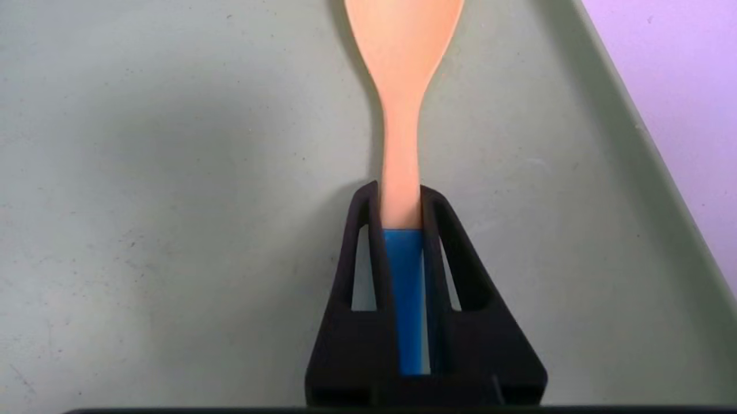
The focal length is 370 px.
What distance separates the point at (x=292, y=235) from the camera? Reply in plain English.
It's roughly 11.7cm from the lens.

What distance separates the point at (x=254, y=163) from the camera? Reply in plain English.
It's roughly 11.6cm from the lens.

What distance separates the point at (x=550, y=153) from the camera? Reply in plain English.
It's roughly 11.8cm from the lens.

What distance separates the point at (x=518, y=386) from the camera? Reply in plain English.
It's roughly 6.4cm from the lens.

